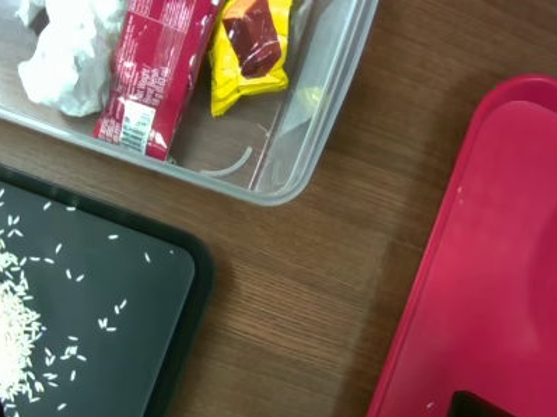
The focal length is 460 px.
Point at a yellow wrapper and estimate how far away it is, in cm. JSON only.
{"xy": [248, 55], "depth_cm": 26.5}
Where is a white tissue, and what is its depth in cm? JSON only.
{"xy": [65, 76], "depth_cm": 23.9}
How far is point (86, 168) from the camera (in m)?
0.29
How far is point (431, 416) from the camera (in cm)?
32.1
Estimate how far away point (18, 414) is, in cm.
28.9
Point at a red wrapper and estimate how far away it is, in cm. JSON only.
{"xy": [167, 27], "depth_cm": 24.8}
